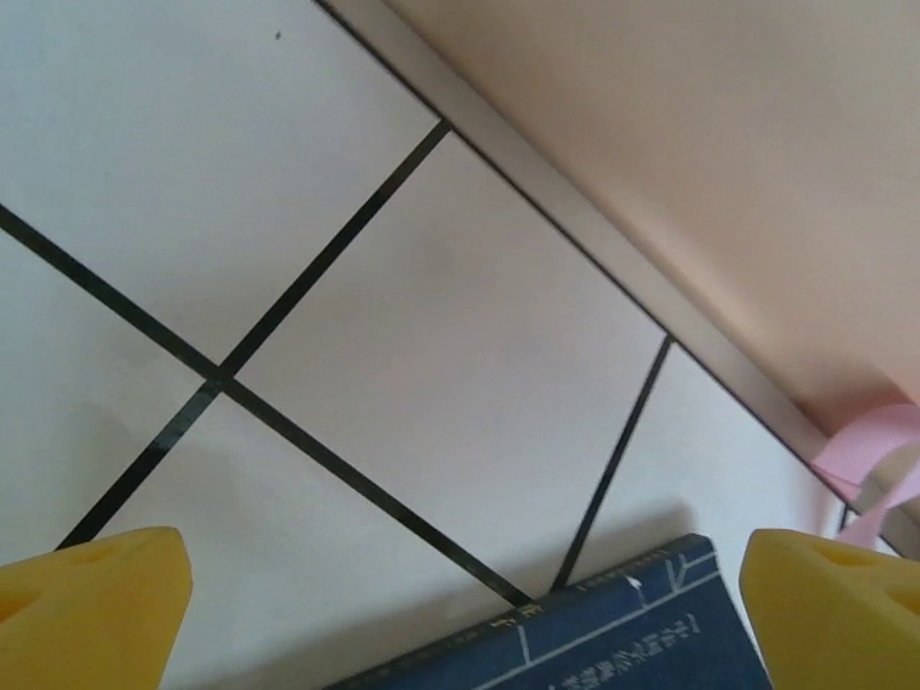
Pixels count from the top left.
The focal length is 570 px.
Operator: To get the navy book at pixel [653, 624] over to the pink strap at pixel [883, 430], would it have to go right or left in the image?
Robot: right
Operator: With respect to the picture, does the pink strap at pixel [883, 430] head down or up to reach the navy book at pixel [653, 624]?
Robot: down
